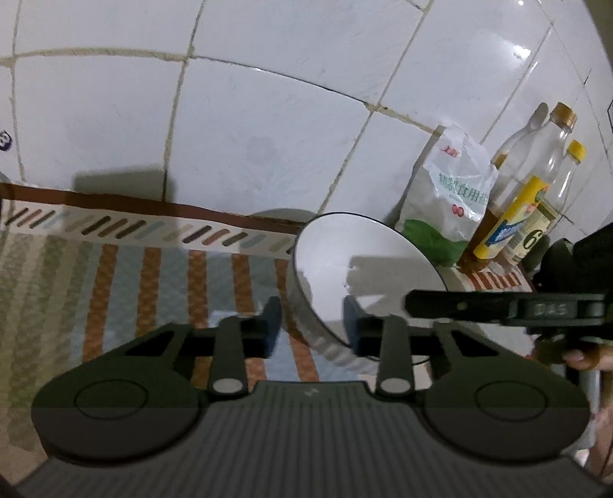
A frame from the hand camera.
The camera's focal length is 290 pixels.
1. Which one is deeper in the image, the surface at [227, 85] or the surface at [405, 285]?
The surface at [405, 285].
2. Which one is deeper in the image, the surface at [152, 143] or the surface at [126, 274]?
The surface at [152, 143].
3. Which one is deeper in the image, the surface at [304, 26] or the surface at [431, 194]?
The surface at [431, 194].
